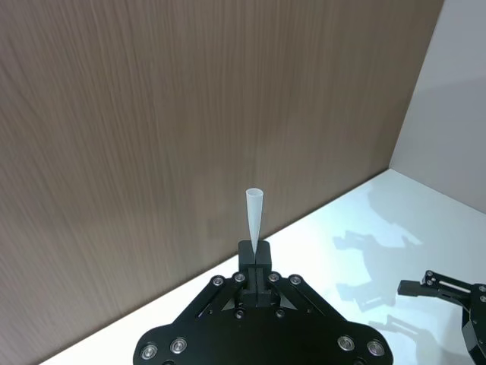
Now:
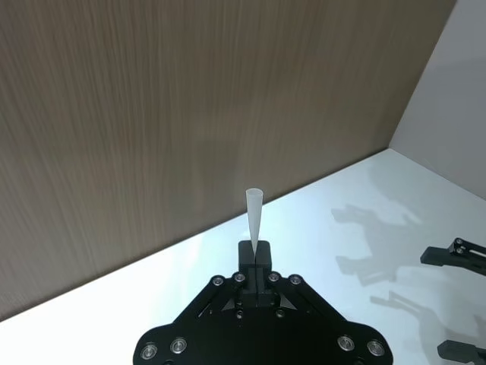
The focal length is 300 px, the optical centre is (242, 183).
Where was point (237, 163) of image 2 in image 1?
[238, 204]
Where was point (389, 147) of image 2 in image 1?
[390, 167]
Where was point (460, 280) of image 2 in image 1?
hidden
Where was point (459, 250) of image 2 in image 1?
[428, 282]
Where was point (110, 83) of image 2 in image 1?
[121, 162]
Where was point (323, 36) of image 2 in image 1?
[304, 90]
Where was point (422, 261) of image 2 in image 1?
[399, 293]
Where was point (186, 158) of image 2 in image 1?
[191, 208]
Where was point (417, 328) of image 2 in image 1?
[414, 350]
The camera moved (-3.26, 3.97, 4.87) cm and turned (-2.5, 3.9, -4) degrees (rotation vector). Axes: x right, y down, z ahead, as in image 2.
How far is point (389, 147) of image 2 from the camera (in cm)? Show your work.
In image 1: (390, 167)
Lens distortion: small
Corrected for the turn = (390, 167) rotated by (2.5, -3.9, 4) degrees = (367, 164)
Disparity in x = 367 - 389 = -22 px
Pixels from centre = 367 - 242 = 125 px
Depth = (focal length * move right - pixels from centre * move ahead) / disparity = (300 * (-3.26) - 125 * 4.87) / (-22) = (-978 - 608.75) / (-22) = -1586.75 / (-22) = 72.1 cm
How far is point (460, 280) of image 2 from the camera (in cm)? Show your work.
In image 1: hidden, so can't triangulate
Estimated depth ≈ 43.8 cm
